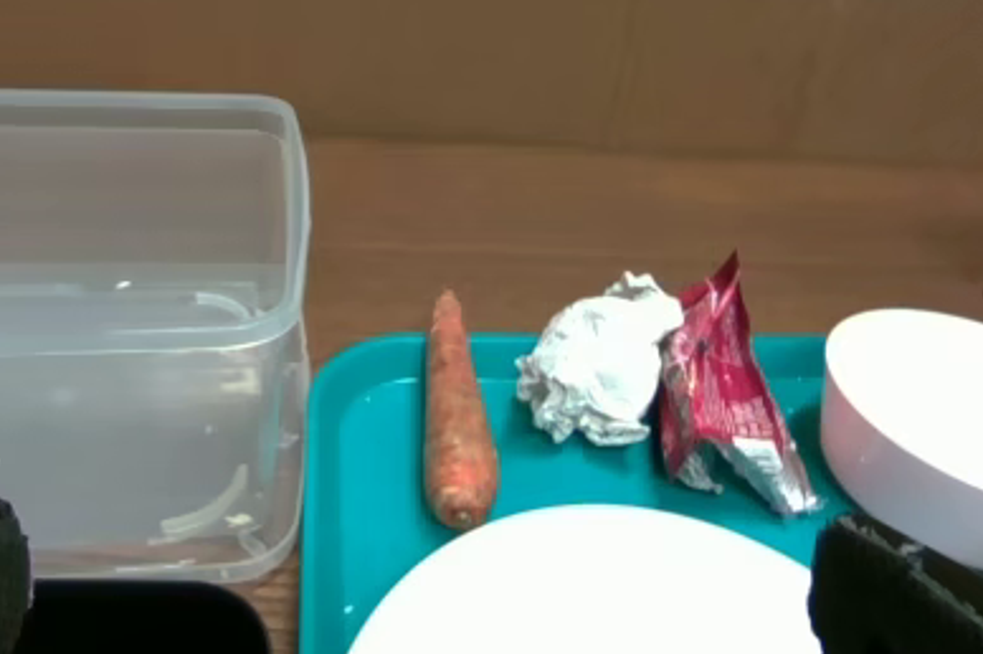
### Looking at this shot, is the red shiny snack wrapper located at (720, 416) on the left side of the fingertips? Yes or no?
No

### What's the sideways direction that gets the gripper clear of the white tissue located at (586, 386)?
left

